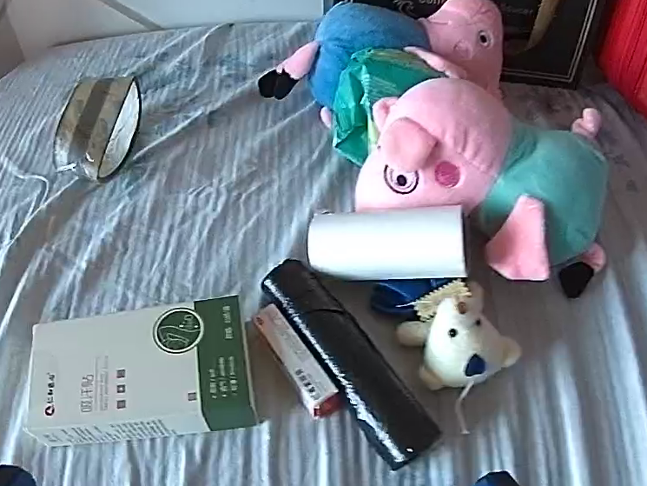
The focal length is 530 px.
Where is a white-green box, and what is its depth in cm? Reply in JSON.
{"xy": [164, 369], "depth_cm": 31.2}
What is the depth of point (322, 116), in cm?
44.6
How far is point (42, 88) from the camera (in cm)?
54.3
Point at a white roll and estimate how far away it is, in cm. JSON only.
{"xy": [415, 240], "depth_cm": 31.0}
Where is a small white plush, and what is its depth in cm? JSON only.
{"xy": [464, 349], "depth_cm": 29.9}
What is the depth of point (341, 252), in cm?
33.3
